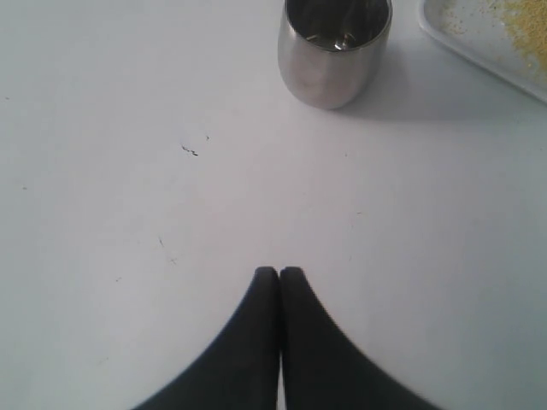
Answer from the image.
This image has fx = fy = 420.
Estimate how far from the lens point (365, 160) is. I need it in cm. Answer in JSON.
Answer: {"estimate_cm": 31.5}
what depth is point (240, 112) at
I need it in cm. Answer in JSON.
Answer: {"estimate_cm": 33.0}
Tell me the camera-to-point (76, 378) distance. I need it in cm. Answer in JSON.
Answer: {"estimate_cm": 25.4}
